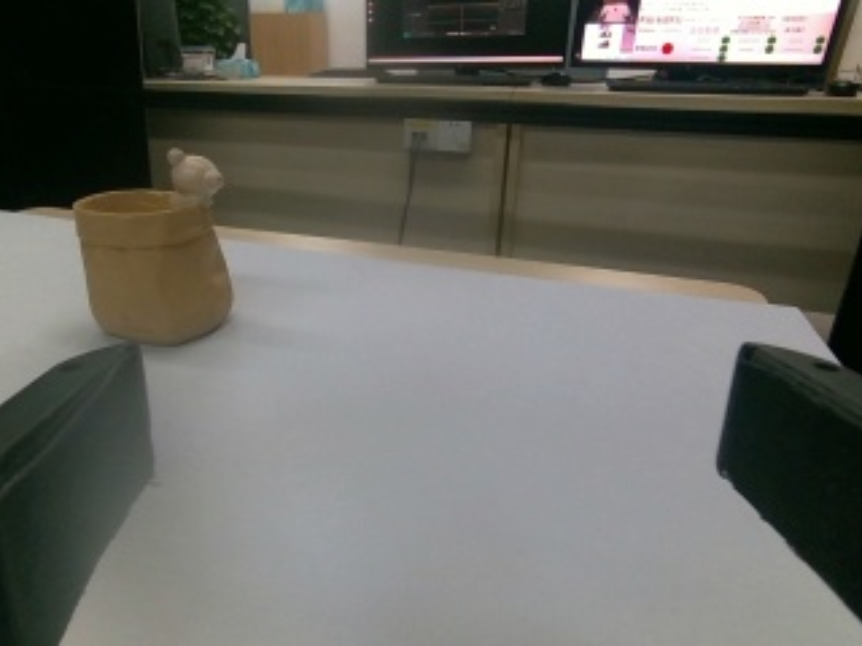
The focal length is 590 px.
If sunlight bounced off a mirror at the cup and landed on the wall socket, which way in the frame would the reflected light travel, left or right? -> right
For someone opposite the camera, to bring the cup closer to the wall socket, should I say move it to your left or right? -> left
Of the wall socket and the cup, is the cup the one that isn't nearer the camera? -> no
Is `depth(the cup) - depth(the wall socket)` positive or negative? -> negative
